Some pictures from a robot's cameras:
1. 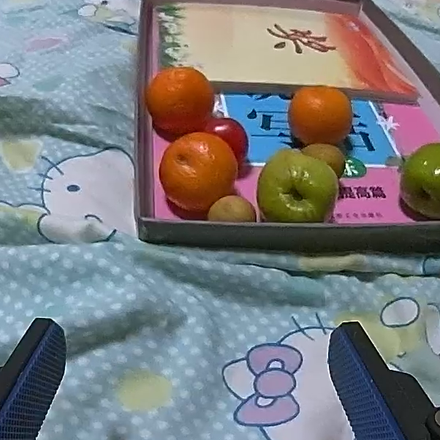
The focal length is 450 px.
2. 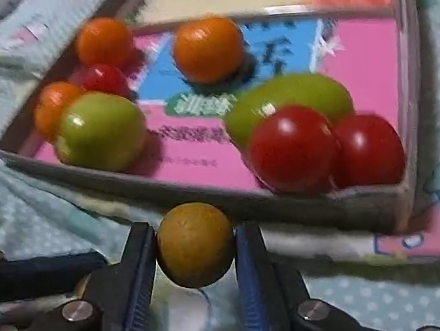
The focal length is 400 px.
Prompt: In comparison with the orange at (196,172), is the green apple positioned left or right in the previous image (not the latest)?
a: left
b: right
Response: b

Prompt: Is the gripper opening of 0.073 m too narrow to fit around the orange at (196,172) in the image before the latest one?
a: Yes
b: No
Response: b

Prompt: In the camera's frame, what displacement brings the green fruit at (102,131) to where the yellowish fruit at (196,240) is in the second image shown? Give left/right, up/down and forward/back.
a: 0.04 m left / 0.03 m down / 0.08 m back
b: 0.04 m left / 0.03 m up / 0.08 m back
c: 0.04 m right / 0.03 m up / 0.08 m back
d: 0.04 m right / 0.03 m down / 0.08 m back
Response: d

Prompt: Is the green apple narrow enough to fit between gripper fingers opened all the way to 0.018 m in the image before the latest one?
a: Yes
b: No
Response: b

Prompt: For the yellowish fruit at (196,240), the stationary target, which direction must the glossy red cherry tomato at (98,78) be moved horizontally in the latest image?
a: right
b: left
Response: a

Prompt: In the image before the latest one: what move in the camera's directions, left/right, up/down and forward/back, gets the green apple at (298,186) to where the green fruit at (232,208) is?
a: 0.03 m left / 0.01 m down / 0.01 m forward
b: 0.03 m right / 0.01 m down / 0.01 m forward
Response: a

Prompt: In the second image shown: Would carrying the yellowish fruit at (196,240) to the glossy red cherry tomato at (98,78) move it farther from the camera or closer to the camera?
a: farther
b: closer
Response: a

